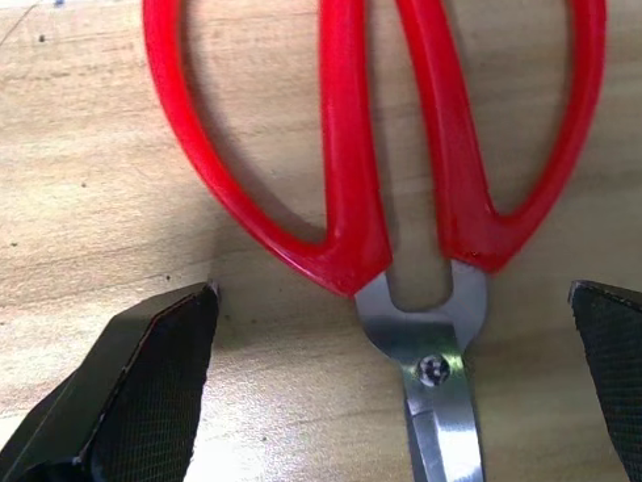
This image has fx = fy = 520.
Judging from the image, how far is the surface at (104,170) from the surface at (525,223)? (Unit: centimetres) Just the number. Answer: 8.8
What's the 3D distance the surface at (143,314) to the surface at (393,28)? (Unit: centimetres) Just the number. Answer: 7.8
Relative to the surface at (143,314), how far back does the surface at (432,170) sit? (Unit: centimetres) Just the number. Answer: 3.0
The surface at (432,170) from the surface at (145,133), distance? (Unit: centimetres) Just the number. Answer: 6.0
